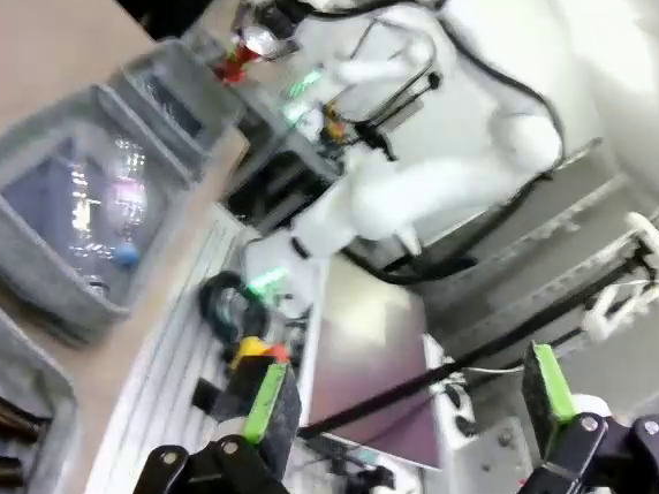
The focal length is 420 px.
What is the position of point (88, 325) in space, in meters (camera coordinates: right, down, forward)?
(-0.231, 0.074, 0.348)

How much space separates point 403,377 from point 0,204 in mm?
1018

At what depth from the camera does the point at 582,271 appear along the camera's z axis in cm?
272.9

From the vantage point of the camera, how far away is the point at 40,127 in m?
0.405

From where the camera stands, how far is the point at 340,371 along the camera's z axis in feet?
2.986

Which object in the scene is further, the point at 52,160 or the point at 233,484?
the point at 52,160

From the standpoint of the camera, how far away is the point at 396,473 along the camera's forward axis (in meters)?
0.796

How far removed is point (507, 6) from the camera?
101.26 inches

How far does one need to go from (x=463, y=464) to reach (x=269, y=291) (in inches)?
26.82

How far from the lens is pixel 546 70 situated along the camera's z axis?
2831 mm

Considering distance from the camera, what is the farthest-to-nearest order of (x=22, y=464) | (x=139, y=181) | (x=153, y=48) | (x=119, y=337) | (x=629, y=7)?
1. (x=629, y=7)
2. (x=153, y=48)
3. (x=139, y=181)
4. (x=119, y=337)
5. (x=22, y=464)

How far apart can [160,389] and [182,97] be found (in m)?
0.584

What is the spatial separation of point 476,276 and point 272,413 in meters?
3.539

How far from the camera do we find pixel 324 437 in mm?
766

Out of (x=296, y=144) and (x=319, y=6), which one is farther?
(x=296, y=144)

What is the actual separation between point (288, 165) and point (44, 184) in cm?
187.5

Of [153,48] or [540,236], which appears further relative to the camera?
[540,236]

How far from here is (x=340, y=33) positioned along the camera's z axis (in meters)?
2.625

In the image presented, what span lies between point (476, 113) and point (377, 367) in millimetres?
2624

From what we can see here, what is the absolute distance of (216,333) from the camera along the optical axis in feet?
2.490

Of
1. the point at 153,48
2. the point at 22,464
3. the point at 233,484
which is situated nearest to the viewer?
the point at 233,484

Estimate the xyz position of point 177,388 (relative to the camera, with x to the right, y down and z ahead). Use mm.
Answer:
(-244, 227, 615)

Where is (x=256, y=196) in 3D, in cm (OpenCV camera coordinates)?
(-41.0, -28.4, 230.5)
